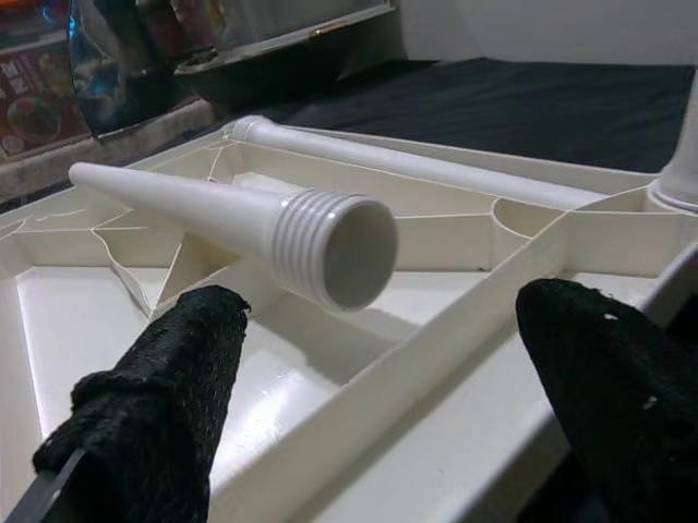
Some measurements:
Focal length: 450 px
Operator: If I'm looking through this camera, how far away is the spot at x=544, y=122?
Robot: ~37.6 cm
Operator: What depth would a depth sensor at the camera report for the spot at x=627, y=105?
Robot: ~37.1 cm
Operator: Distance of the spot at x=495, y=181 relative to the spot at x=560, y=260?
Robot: ~7.1 cm
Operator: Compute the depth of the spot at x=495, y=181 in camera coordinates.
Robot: ~23.6 cm
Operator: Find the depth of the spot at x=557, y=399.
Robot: ~8.6 cm
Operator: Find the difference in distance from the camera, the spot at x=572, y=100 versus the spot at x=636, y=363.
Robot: ~34.5 cm
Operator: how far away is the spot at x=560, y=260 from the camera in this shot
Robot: ~18.0 cm
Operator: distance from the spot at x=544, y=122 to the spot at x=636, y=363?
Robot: ~35.9 cm
